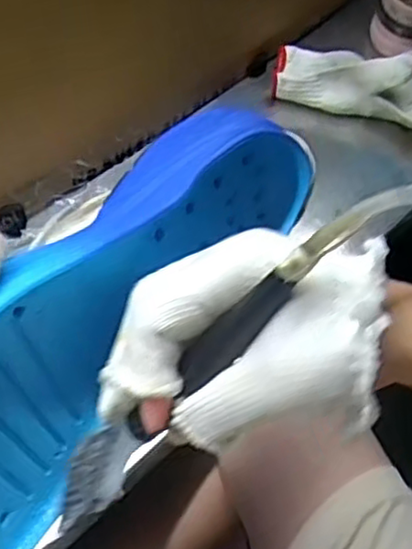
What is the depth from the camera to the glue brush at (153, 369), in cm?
27.7
